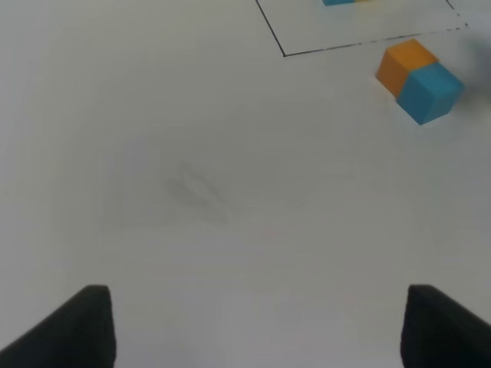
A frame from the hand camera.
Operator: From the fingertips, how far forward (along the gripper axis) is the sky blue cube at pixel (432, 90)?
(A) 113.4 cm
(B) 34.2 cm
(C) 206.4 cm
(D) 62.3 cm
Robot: (B) 34.2 cm
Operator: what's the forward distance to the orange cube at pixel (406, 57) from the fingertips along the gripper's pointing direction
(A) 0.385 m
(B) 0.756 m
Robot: (A) 0.385 m
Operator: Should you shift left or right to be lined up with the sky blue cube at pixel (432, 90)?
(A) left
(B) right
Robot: (B) right
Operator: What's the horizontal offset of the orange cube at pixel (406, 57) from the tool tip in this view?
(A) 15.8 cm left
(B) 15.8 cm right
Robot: (B) 15.8 cm right
